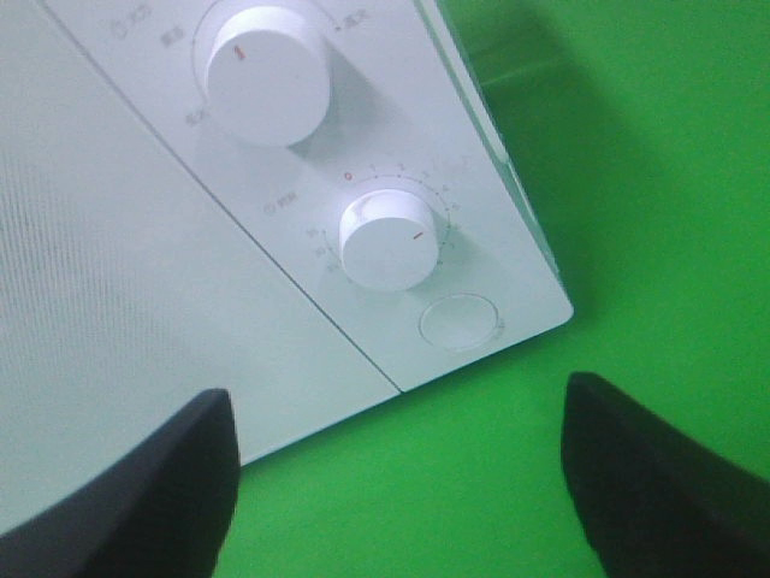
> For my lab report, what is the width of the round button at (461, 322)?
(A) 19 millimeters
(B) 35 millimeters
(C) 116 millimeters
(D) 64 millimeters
B
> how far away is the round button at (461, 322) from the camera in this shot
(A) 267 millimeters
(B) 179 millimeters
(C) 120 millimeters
A
